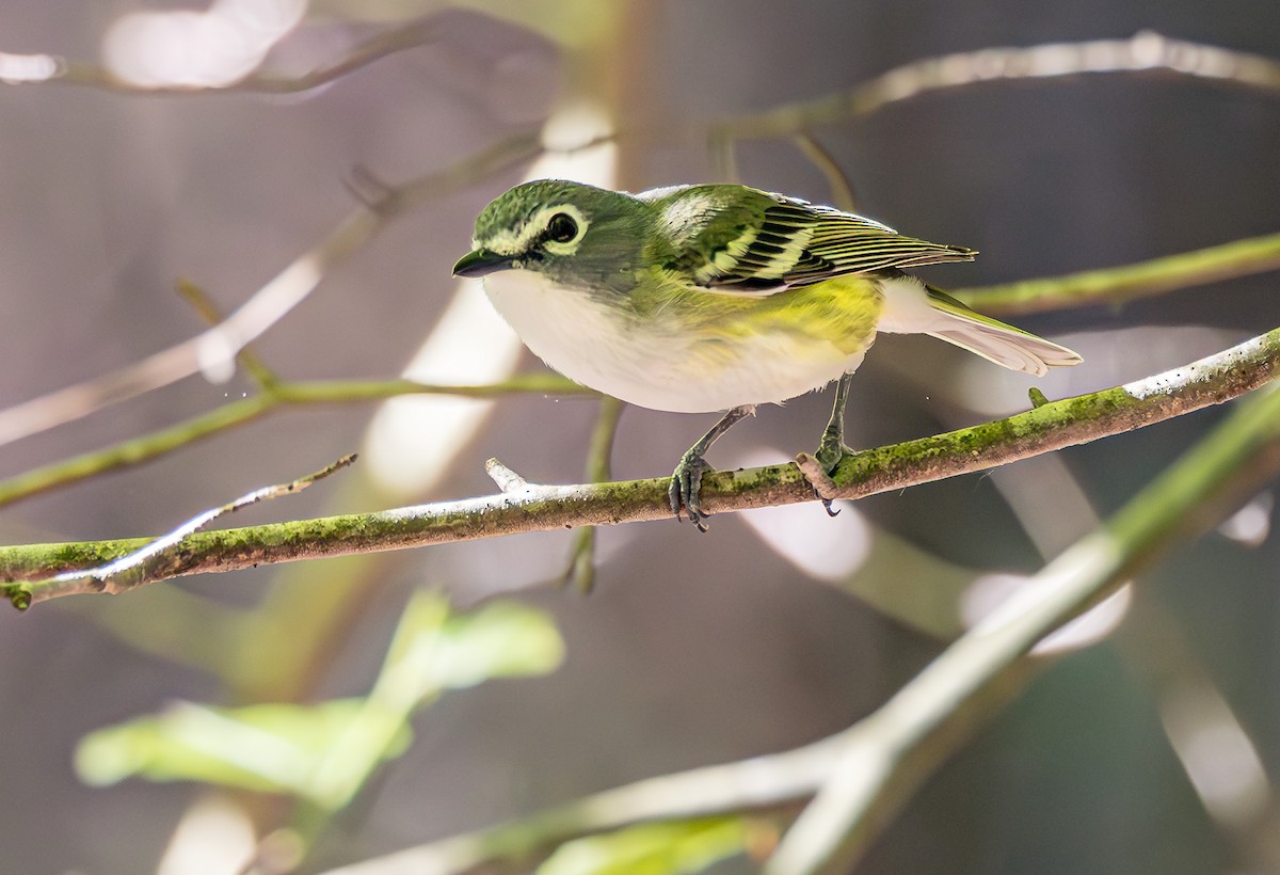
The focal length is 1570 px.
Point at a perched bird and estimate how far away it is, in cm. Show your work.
Pixel: (715, 298)
Endpoints: (453, 267), (1077, 359)
Span in pixels = sqrt((1077 - 453)^2 + (359 - 267)^2) = 631 px
Actual span: about 12.3 cm
Distance = focal length * actual span / span in pixels = 1570 * 12.3 / 631 = 30.6 cm
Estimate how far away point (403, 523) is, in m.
0.30
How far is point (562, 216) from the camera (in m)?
0.29
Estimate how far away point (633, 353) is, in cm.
29.0
